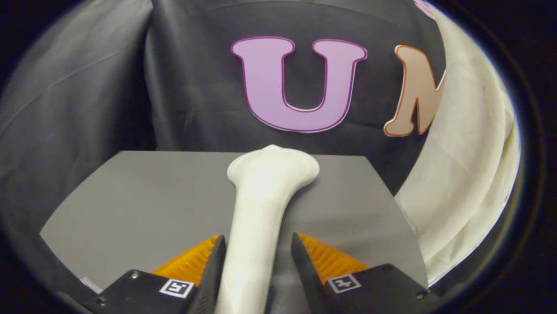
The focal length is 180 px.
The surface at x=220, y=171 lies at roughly 25 centimeters from the camera.
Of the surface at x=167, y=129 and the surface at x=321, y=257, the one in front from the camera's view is the surface at x=321, y=257.
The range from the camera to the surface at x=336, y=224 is 16 centimeters.
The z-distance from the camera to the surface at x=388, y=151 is 48 centimeters.
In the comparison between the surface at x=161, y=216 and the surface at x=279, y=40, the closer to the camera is the surface at x=161, y=216.
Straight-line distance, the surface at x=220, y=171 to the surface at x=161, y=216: 11 centimeters.
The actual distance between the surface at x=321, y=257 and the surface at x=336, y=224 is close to 7 centimeters.
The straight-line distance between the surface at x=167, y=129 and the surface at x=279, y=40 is 42 centimeters.
